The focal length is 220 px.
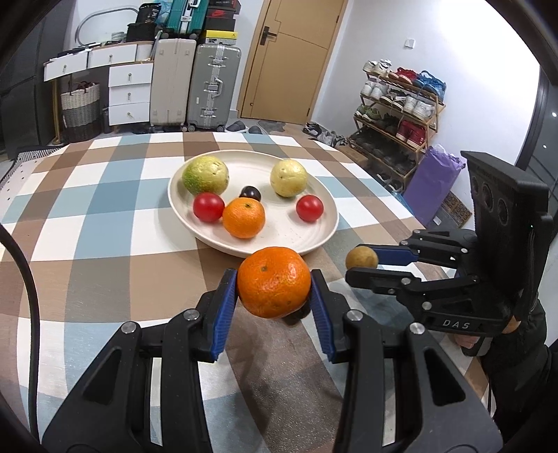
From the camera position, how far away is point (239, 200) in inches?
7.86

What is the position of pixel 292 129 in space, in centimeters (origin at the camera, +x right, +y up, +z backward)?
(20.9, 94.3, -215.4)

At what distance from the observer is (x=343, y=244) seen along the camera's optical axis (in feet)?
0.808

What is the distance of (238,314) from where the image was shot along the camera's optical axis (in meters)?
0.153

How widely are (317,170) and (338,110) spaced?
2.088 m

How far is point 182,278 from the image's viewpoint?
163mm

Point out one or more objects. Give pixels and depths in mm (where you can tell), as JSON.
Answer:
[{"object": "orange mandarin", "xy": [274, 282], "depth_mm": 101}, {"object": "door", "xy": [289, 59], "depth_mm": 1821}, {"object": "shoe rack", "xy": [398, 115]}, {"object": "dark plum", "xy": [250, 192]}, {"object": "white plate", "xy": [314, 237]}]

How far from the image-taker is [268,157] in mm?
318

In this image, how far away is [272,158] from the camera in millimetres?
318

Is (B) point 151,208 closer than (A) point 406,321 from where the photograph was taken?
No

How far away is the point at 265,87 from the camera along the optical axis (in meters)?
1.967

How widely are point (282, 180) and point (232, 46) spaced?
67.02 inches

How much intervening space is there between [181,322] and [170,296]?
0.089 metres

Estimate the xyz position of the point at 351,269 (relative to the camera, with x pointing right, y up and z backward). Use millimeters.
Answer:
(63, -41, -161)

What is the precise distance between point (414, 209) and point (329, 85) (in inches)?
68.74

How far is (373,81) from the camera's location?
1319mm

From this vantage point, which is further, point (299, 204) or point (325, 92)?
point (325, 92)

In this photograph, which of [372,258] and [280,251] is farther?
[372,258]
